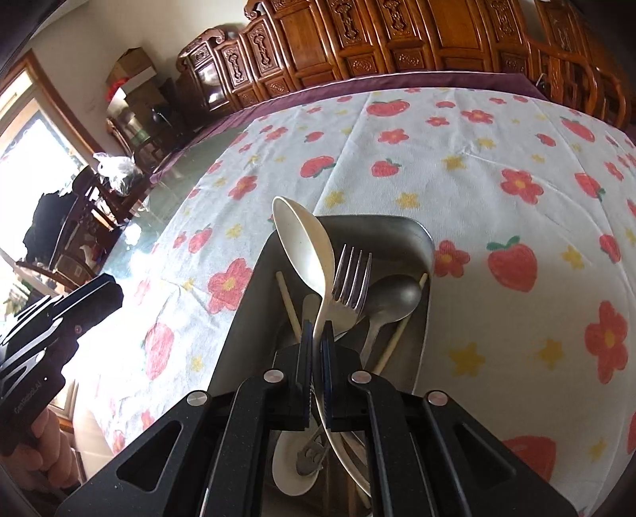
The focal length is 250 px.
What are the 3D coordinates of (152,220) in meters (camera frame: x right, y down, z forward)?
(-0.400, -0.115, 0.491)

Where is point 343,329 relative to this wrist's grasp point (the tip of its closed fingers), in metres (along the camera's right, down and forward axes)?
(0.016, 0.003, 0.026)

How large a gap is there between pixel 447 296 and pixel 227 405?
0.162 m

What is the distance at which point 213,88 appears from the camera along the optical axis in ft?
3.828

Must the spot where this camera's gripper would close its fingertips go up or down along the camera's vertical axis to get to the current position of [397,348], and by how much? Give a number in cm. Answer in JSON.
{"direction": "down", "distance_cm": 2.0}

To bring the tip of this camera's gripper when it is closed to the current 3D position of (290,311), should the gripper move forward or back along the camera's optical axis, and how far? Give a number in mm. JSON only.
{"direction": "forward", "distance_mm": 52}

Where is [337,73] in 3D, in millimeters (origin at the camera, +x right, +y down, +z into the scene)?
(99, -919, 882)

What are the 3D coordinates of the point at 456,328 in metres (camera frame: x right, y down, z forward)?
(0.099, 0.043, 0.150)

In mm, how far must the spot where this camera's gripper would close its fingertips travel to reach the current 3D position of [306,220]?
67

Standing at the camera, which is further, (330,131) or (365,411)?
(330,131)

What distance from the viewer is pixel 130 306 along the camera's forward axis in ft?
1.096

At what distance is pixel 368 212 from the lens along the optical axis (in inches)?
9.35

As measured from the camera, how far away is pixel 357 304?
15.4cm

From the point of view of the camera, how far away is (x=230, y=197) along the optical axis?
1.189 feet

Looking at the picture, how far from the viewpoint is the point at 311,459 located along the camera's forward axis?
0.119 m

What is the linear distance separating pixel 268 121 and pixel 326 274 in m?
0.552

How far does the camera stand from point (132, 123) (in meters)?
1.141

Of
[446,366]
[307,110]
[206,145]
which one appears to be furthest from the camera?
[206,145]

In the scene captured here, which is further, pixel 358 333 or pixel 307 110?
pixel 307 110

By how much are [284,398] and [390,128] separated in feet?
1.204

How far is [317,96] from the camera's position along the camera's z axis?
2.731 ft

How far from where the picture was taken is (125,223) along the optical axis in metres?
1.022

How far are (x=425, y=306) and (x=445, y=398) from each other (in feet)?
0.362

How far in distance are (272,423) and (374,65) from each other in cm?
123.0

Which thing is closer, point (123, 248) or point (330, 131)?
point (330, 131)

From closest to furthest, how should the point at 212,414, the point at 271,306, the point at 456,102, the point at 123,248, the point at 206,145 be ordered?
the point at 212,414 < the point at 271,306 < the point at 456,102 < the point at 123,248 < the point at 206,145

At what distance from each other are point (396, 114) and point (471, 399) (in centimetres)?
39.9
